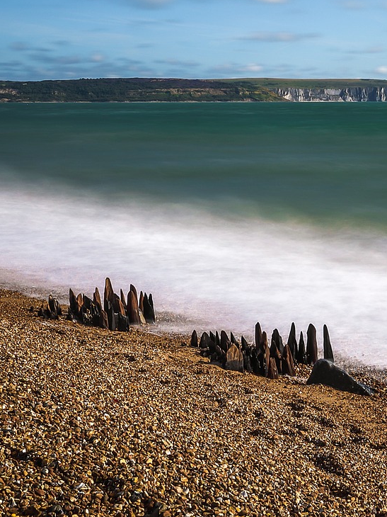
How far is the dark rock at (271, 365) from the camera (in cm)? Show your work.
Edges: (268, 348), (268, 378)
Real span: about 34.1 cm
Apparent span = 378 - 348 = 30 px
Focal length: about 700 px
Distance from the camera = focal length * real span / apparent span = 700 * 34.1 / 30 = 795.7 cm
